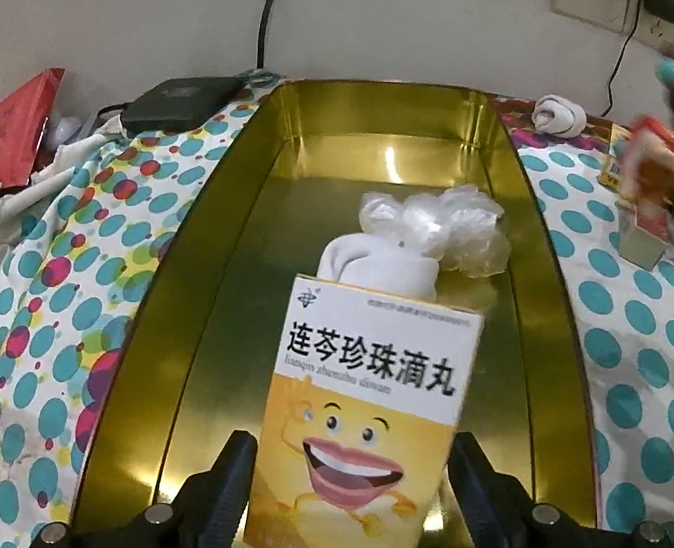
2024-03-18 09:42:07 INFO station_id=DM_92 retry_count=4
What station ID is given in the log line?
The station ID is DM_92.
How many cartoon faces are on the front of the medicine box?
One
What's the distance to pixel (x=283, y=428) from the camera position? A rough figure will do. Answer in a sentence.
The estimated depth of pixel (x=283, y=428) from the camera is 10 centimetres.
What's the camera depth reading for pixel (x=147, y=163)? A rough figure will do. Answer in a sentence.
In camera coordinates, pixel (x=147, y=163) has a depth of 30 centimetres.
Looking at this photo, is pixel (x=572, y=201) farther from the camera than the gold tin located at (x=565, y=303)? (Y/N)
Y
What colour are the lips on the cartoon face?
Pink
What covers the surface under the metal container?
It is covered with a white cloth that has coloured dots on it.
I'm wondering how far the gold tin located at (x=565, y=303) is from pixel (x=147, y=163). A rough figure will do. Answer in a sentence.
The straight-line distance between pixel (x=147, y=163) and the gold tin located at (x=565, y=303) is 32 centimetres.
